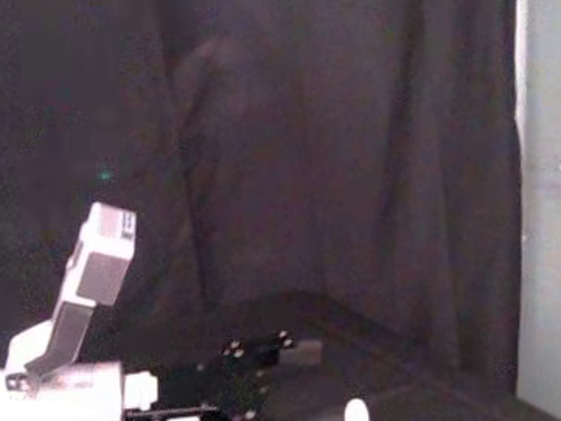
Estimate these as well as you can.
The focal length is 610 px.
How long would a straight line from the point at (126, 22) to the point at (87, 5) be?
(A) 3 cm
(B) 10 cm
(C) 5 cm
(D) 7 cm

C

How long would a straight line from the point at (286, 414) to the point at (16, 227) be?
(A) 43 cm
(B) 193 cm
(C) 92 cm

A

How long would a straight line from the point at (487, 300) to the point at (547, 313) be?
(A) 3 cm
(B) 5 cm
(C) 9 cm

C

